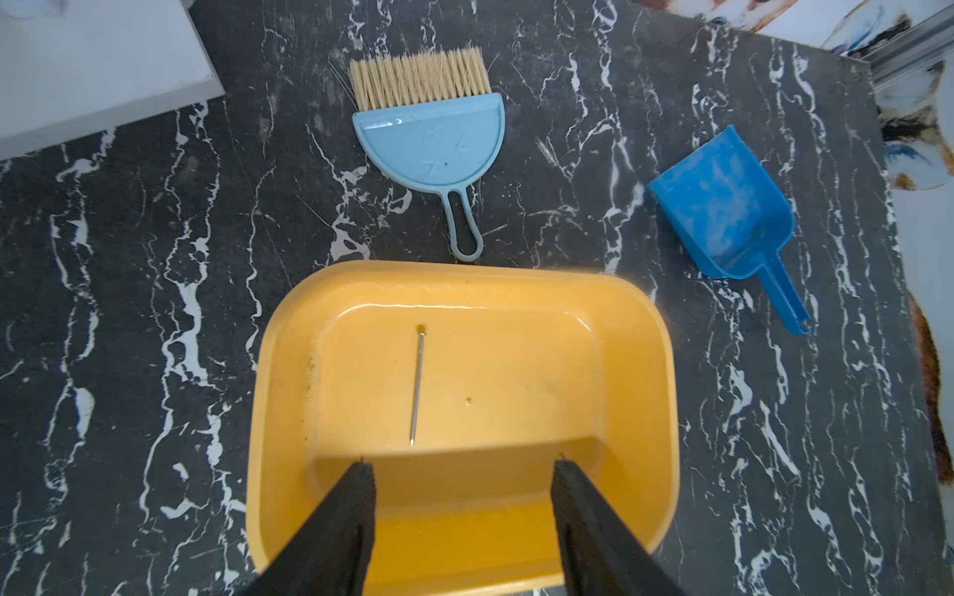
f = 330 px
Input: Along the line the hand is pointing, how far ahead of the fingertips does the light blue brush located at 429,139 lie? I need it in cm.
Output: 21.2 cm
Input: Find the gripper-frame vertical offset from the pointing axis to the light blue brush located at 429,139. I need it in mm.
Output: up 70 mm
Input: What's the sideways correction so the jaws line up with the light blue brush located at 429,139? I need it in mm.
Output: left 28 mm
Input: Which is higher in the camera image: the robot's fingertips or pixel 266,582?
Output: the robot's fingertips
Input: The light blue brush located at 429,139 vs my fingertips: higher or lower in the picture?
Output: higher
